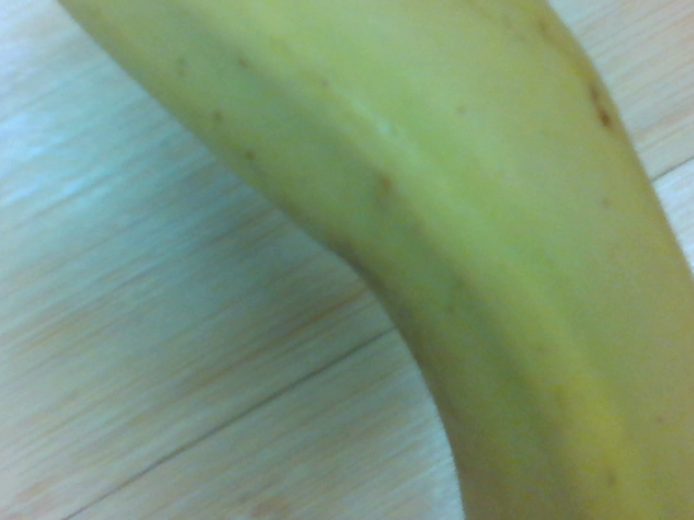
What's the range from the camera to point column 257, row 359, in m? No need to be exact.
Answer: 0.20 metres
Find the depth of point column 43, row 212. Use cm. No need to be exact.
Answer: 19 centimetres
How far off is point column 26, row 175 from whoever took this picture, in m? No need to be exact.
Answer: 0.19 metres
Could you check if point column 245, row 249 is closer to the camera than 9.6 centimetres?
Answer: No
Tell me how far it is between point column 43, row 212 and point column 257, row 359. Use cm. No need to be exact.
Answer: 5 centimetres
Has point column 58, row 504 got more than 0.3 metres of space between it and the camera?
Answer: No
